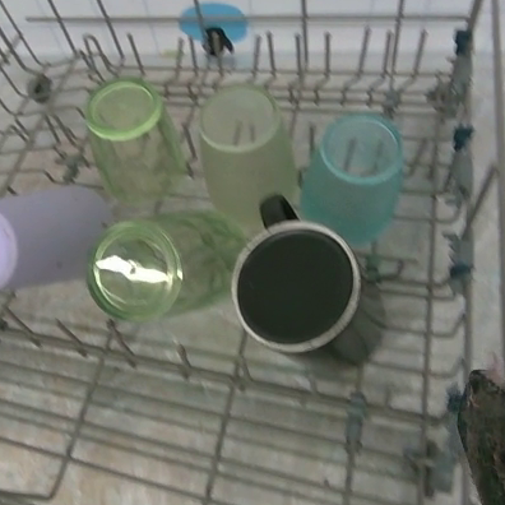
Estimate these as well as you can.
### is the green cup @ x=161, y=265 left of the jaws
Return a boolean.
True

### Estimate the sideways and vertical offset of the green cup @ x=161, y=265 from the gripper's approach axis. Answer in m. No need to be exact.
0.03 m left; 0.08 m down

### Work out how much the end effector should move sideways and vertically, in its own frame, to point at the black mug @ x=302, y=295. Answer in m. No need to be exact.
0.05 m right; 0.10 m down

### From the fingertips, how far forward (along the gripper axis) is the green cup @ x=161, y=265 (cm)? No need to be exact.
19 cm

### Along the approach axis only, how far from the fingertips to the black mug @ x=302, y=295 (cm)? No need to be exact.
18 cm

